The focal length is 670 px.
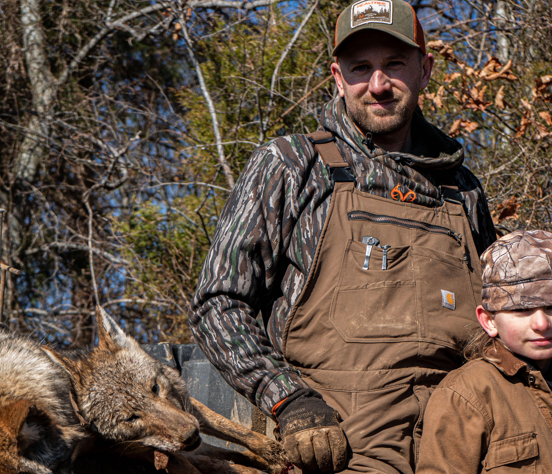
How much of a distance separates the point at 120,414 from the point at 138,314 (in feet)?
17.8

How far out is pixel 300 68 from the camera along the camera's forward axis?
23.0ft

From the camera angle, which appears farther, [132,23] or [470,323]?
[132,23]

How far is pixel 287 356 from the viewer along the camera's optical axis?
8.84 feet

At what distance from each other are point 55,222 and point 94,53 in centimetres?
259

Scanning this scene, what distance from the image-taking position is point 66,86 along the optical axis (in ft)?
31.7

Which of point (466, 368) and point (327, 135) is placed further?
point (327, 135)

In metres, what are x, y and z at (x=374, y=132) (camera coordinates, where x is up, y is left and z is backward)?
(0.47, -0.45, -3.06)

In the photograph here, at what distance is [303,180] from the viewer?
283 centimetres

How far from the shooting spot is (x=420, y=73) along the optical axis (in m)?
3.17

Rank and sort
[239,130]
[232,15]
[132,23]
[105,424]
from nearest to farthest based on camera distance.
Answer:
[105,424] → [239,130] → [232,15] → [132,23]

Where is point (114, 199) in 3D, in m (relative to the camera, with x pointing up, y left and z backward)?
(0.52, 2.26, -9.42)

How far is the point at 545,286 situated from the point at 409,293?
1.66 feet

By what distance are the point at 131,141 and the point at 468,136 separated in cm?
406

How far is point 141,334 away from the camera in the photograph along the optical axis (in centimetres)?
821

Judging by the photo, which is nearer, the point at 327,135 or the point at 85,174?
the point at 327,135

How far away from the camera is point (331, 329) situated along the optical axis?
2.59 metres

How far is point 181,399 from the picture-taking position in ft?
11.3

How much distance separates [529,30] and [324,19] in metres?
1.98

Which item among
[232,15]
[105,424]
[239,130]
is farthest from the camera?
[232,15]

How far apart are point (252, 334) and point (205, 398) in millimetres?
1415

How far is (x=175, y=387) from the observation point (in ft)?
11.3

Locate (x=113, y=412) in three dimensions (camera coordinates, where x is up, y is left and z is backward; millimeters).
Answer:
(-800, 742, -3043)
